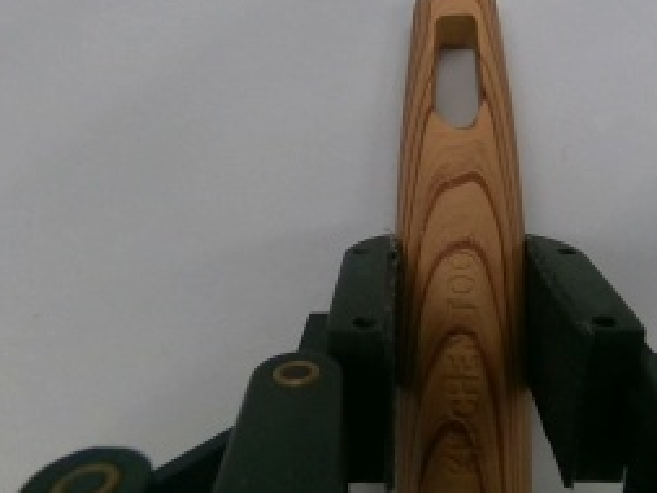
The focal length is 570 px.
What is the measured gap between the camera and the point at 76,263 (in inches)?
4.62

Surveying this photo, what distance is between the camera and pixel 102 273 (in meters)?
0.116

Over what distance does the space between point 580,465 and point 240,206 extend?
0.250 feet

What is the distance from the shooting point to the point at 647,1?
0.350 feet

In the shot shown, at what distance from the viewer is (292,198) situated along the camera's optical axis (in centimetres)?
11.3

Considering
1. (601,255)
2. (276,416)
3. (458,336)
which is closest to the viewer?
(276,416)

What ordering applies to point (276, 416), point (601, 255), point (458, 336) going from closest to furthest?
point (276, 416), point (458, 336), point (601, 255)

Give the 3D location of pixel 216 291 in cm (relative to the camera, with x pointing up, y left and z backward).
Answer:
(-0.9, 2.1, -11.3)

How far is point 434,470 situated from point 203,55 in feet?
0.296

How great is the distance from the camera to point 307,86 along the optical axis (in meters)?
0.115

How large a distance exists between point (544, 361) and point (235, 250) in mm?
62

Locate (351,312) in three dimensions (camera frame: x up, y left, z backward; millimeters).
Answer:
(-8, -3, -72)

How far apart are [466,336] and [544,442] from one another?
0.031m

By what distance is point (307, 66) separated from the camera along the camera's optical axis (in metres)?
0.115

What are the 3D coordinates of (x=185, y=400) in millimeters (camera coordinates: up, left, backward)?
(-30, 27, -111)

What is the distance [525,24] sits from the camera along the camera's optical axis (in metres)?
0.110

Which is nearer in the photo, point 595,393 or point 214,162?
point 595,393

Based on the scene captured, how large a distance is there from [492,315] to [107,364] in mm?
75

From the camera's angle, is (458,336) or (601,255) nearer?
(458,336)

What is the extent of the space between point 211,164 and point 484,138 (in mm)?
55

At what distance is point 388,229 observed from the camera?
0.109 meters

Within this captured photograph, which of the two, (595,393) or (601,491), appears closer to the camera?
(595,393)

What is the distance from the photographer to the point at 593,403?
0.215ft
